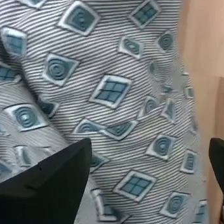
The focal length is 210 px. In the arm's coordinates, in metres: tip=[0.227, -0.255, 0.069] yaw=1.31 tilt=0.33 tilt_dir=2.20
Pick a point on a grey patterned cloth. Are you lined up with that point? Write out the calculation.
Grey patterned cloth: at (85, 87)
Where the gripper would land: (143, 137)
Offset right in the picture ≈ -0.033 m
Offset up in the picture ≈ 0.031 m
Picture right, in the arm's axes = (cos(yaw), sin(yaw)) = (cos(1.31), sin(1.31)) = (0.258, 0.966)
Picture up, in the arm's axes = (-sin(yaw), cos(yaw)) = (-0.966, 0.258)
Move = offset right × picture right + offset up × picture up = -0.033 × (0.258, 0.966) + 0.031 × (-0.966, 0.258) = (-0.038, -0.024) m
New position = tip + move = (0.227, -0.255) + (-0.038, -0.024) = (0.189, -0.279) m
Distance to move = √((-0.038)² + (-0.024)²) = 0.045 m
Lined up (within 0.02 m)? 0.045 ≥ 0.02, so no
